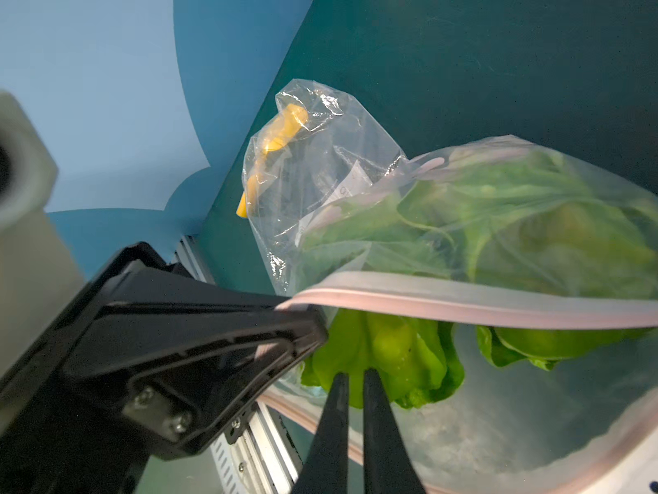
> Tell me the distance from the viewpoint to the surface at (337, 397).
around 3.1 inches
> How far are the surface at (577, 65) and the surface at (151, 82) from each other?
around 24.0 inches
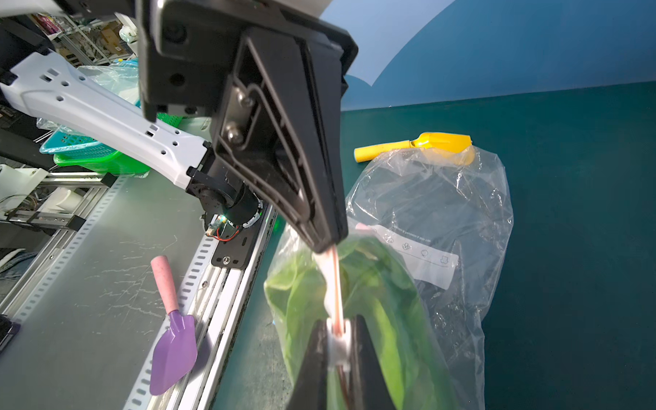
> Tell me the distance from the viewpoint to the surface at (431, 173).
around 16.6 inches
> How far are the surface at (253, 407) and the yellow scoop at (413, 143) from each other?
around 18.2 inches
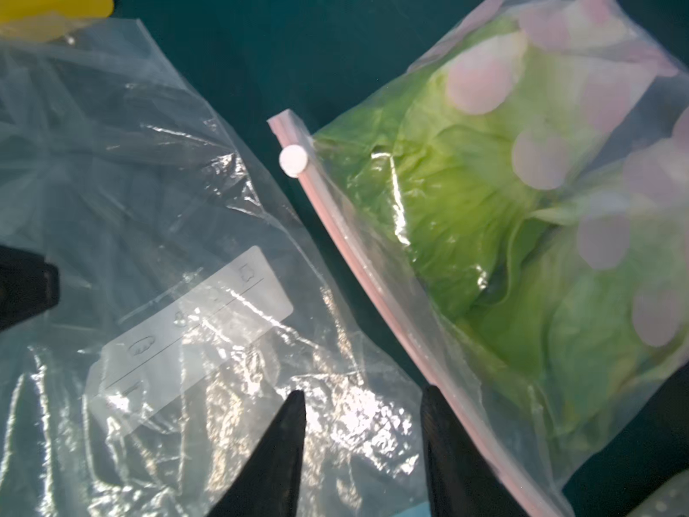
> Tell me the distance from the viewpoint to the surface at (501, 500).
around 2.3 inches
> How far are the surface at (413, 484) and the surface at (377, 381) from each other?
around 2.6 inches
